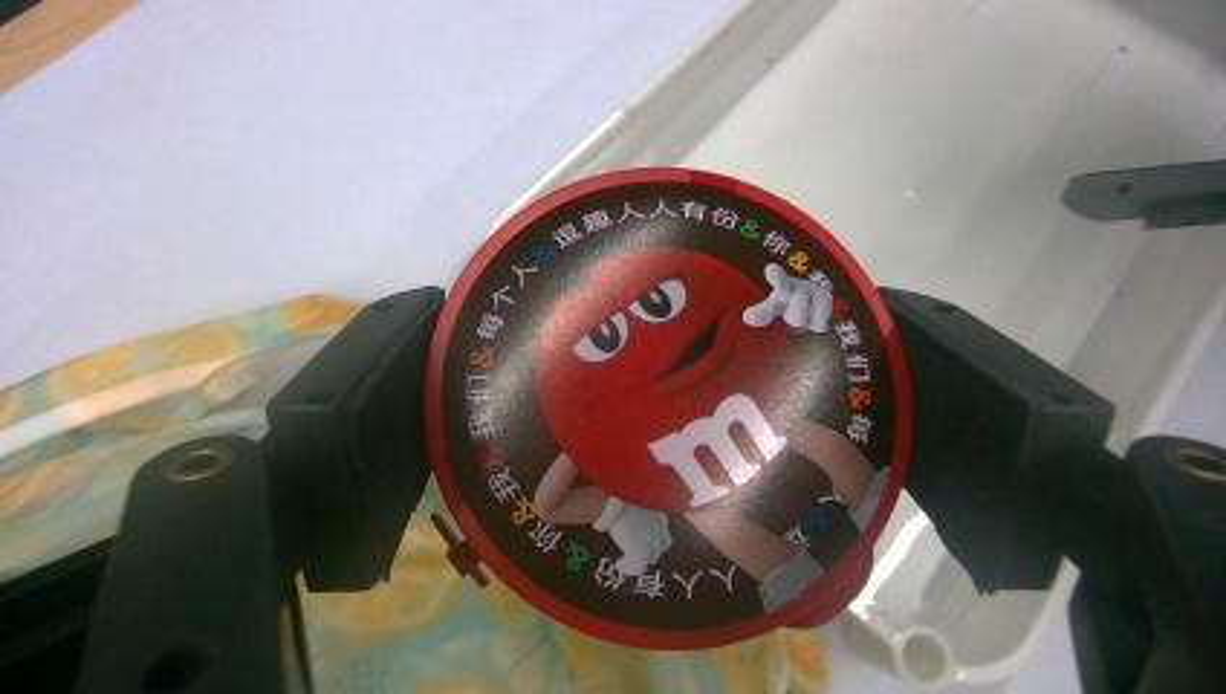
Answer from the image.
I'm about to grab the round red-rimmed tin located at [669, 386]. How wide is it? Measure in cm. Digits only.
6.7
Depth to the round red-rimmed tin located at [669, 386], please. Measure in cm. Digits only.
8.7
